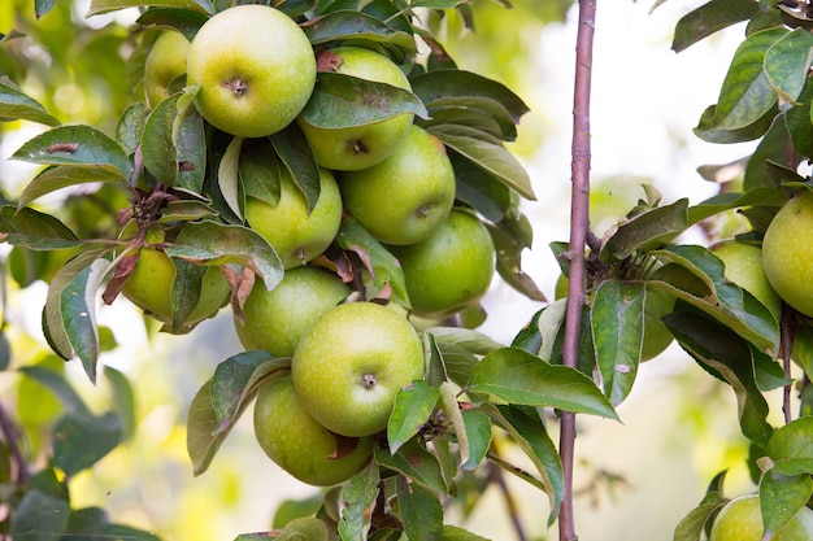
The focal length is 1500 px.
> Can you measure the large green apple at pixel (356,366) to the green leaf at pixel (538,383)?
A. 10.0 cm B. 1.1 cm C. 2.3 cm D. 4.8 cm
A
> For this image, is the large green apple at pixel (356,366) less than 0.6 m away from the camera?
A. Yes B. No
B
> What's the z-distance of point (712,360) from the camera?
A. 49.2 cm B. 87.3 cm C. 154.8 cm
B
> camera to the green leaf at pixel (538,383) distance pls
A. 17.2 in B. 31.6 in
B
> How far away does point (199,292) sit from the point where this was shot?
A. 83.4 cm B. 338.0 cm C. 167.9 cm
A
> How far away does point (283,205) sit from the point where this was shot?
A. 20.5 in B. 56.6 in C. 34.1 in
C
